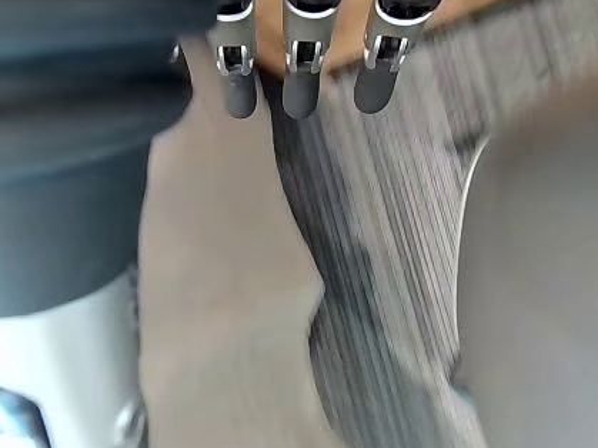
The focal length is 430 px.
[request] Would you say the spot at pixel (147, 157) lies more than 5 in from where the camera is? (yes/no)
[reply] No.
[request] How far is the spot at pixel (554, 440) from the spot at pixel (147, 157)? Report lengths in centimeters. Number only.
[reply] 18.8
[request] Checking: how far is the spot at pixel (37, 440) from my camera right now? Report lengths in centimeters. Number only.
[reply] 10.0
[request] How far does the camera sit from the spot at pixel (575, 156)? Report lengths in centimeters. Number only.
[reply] 17.7
